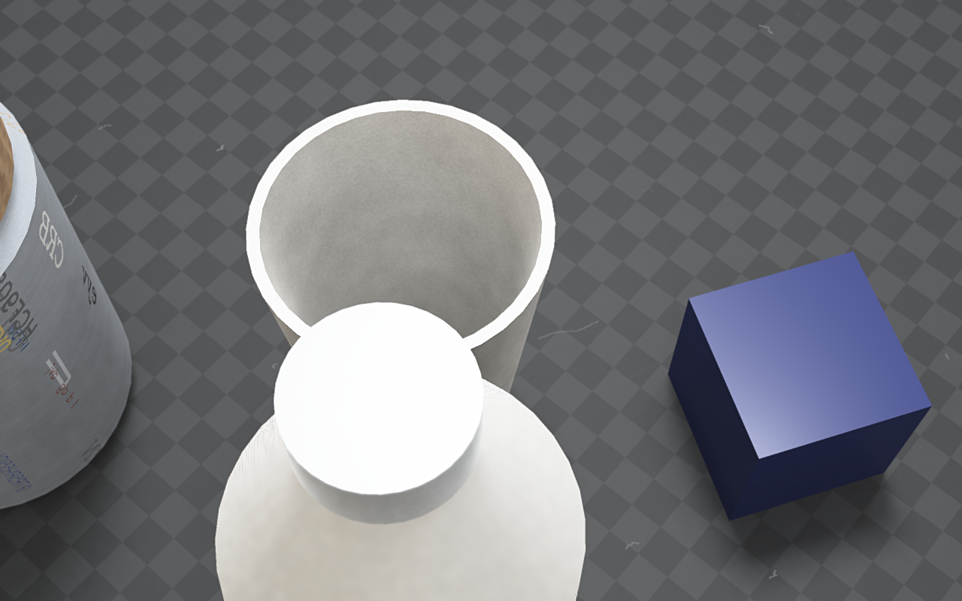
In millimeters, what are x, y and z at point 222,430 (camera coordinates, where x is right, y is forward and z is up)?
(-77, 410, -38)

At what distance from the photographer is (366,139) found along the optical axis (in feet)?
1.137

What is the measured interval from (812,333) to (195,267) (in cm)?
19.2

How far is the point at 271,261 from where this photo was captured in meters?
0.333

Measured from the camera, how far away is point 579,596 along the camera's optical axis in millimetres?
386

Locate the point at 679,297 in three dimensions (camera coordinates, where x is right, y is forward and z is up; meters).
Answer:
(0.062, 0.431, 0.001)

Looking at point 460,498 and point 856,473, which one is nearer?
point 460,498

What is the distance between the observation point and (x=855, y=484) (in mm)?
402

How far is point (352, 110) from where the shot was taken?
1.115ft

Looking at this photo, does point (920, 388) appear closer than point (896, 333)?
Yes

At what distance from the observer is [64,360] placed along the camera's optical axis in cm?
35.8

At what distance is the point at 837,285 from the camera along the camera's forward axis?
377 mm

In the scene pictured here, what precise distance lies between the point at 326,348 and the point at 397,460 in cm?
2.1

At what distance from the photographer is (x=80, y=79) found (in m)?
0.471

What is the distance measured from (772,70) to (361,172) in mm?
180

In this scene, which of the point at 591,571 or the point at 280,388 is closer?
the point at 280,388

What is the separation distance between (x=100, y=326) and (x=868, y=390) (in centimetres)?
20.7
